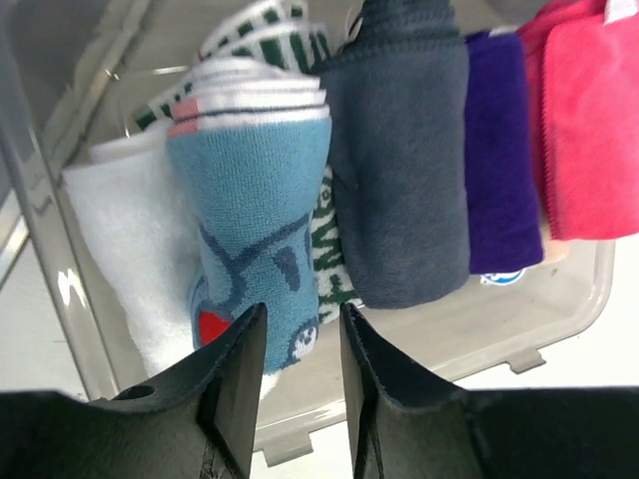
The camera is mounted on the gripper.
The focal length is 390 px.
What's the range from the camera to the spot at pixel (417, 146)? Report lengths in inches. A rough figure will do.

8 inches.

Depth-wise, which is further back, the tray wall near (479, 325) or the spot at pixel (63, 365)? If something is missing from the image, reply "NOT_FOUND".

The tray wall near (479, 325).

